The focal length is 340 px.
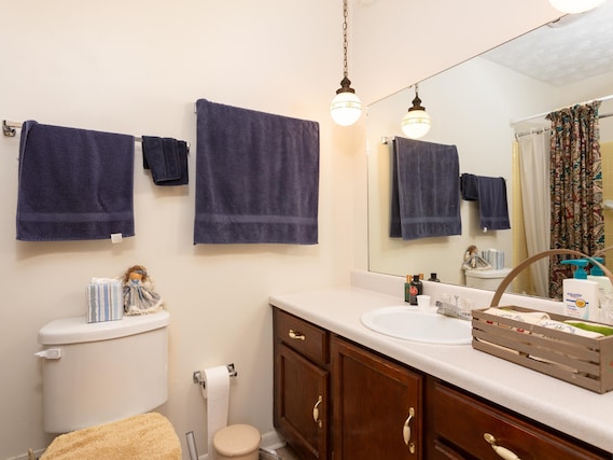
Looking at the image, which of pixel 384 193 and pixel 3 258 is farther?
pixel 384 193

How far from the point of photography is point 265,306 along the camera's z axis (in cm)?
178

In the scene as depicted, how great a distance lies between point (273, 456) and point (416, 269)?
112 cm

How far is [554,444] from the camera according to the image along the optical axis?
670 mm

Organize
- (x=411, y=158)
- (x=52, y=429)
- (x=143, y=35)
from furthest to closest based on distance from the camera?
(x=411, y=158) > (x=143, y=35) > (x=52, y=429)

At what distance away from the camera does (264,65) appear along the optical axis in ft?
5.81

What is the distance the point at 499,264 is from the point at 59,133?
1772 mm

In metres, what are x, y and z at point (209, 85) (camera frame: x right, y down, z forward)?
(-0.46, -0.69, 1.63)

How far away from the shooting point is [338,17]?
2.01m

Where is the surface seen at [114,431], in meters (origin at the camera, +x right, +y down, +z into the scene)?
(-0.63, 0.66, 1.12)

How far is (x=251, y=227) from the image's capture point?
1.66 metres

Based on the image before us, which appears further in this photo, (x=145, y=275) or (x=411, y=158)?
(x=411, y=158)

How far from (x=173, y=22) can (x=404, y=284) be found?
162 centimetres

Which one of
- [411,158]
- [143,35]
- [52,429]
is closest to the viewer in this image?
[52,429]

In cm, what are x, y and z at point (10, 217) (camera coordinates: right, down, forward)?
(-110, -5, 126)

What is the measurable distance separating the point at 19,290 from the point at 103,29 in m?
1.09

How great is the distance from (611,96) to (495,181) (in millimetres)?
431

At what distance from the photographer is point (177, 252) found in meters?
1.56

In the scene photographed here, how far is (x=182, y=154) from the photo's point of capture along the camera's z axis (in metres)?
1.50

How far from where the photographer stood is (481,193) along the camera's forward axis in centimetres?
145

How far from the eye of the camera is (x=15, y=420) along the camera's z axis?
127cm

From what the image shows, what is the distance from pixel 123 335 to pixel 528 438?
49.1 inches

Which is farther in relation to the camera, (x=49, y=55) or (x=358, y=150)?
(x=358, y=150)
